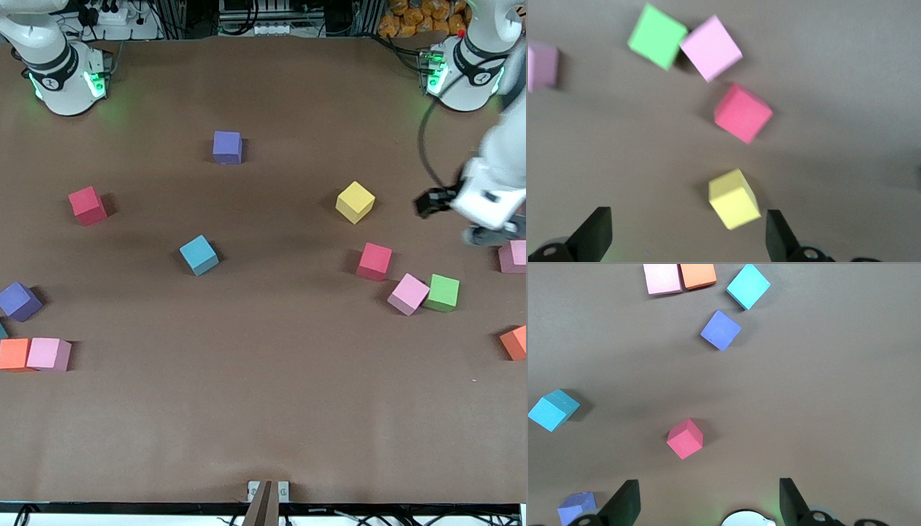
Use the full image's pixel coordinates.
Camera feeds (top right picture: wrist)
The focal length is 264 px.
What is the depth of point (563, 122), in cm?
45.0
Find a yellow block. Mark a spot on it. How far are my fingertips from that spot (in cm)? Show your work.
Where the fingertips would meet: at (689, 222), depth ≈ 16.4 cm
Yellow block: at (734, 198), depth ≈ 41.7 cm
Forward = object depth - fingertip depth = 41.7 - 16.4 = 25.3 cm
Right of the fingertips ≈ 5.6 cm
Down from the fingertips ≈ 5.6 cm
Straight-line distance = sqrt(forward^2 + right^2 + down^2) = sqrt(25.3^2 + 5.6^2 + 5.6^2) = 26.5 cm
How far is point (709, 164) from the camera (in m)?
0.468
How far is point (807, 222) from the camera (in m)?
0.501
